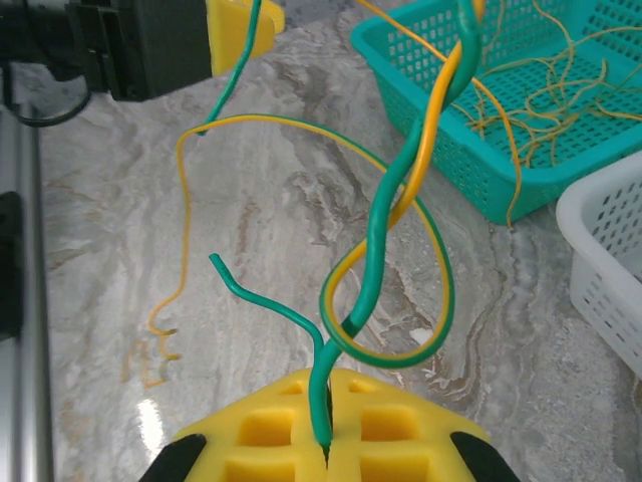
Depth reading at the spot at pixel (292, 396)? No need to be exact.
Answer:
77 mm
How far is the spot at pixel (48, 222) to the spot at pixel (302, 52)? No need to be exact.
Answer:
404 mm
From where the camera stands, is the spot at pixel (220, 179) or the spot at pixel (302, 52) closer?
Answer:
the spot at pixel (220, 179)
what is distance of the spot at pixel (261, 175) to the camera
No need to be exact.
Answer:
438 mm
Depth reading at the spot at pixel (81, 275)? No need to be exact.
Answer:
387 mm
